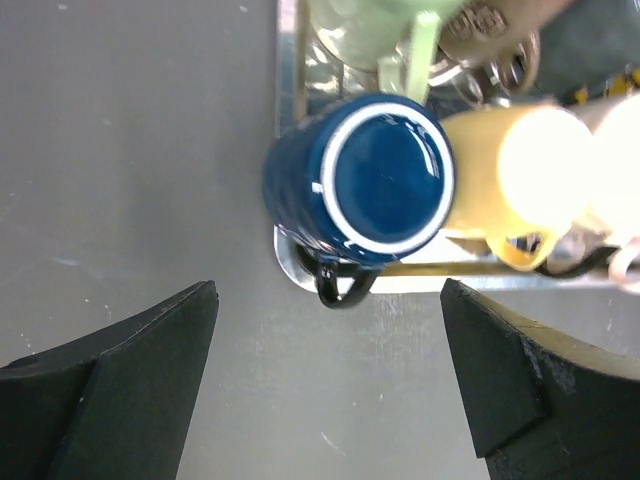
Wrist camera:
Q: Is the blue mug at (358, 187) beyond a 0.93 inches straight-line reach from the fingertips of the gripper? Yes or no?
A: yes
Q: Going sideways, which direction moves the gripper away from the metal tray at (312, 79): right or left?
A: right
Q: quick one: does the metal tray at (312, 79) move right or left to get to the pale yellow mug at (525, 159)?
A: right
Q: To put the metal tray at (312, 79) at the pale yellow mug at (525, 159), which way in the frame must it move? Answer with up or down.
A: down
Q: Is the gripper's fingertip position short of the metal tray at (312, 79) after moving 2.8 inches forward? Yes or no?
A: yes
